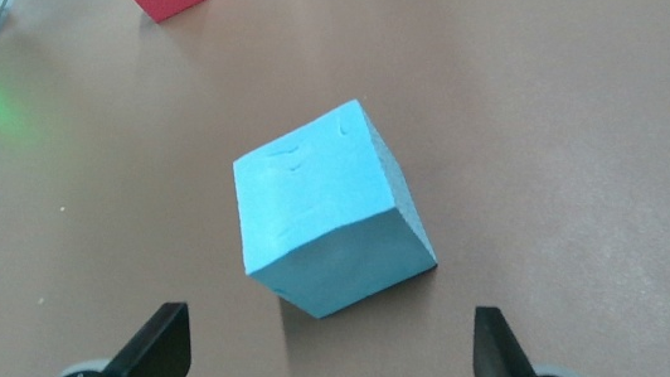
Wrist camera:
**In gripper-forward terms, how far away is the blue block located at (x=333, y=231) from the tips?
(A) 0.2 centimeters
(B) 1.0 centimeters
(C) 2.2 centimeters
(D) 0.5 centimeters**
C

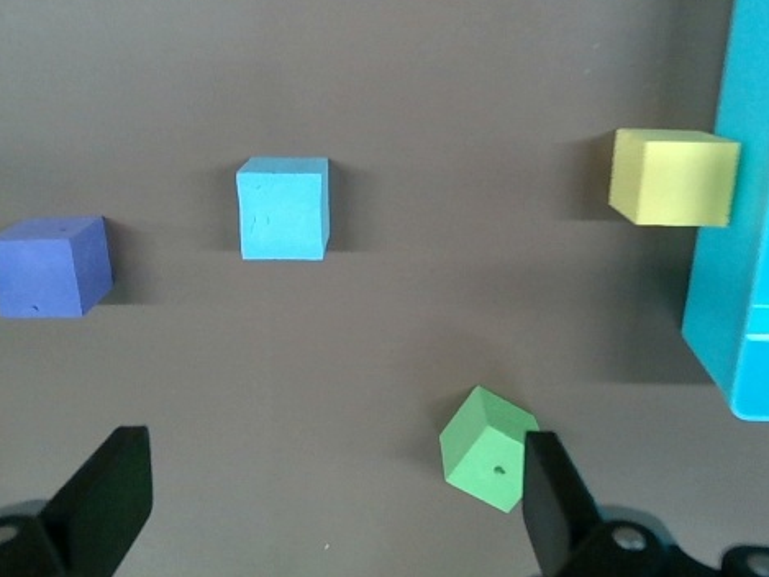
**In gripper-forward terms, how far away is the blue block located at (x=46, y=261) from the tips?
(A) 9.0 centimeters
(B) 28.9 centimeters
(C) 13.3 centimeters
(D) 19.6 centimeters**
B

